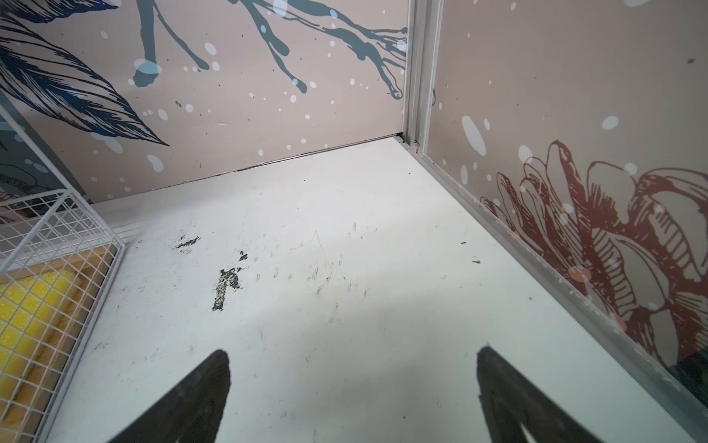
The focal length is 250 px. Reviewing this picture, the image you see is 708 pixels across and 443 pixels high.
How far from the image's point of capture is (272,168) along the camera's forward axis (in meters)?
0.413

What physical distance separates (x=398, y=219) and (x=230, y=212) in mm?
223

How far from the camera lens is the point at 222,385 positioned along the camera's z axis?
0.293ft

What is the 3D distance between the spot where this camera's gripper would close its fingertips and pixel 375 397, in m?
0.107

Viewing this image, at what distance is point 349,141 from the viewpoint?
485mm

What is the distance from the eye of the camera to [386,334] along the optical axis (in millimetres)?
205

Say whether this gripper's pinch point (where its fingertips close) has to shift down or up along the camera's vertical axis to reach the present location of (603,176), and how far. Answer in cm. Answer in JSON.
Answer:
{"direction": "up", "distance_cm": 8.4}

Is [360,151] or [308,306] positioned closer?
[308,306]

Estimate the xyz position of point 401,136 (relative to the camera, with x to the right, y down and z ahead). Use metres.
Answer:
(0.099, -0.157, 0.510)

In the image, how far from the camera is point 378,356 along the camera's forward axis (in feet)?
0.639

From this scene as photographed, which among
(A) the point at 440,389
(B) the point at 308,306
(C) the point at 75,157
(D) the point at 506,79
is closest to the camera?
(A) the point at 440,389

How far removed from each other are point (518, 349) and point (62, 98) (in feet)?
1.946

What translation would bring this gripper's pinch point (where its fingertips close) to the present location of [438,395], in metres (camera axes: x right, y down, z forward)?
(0.061, 0.065, 0.079)

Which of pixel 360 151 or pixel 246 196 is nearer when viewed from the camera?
pixel 246 196

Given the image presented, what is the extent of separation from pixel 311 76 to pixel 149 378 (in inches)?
16.01

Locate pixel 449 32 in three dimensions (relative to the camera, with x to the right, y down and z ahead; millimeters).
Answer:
(139, -250, 357)

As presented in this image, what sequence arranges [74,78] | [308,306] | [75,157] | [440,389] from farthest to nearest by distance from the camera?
1. [75,157]
2. [74,78]
3. [308,306]
4. [440,389]

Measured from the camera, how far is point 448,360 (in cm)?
18.9

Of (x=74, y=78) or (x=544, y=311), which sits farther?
(x=74, y=78)

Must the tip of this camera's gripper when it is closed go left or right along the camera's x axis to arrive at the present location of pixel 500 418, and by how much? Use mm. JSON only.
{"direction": "right", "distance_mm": 49}

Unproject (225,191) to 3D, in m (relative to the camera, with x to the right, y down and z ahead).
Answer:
(-0.191, -0.037, 0.372)

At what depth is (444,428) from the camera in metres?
0.160

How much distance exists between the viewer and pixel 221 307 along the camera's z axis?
234 millimetres

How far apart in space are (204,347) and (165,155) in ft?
1.094

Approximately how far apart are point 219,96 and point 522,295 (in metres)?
0.463

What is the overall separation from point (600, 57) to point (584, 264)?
0.586ft

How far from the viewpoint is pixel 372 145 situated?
442 mm
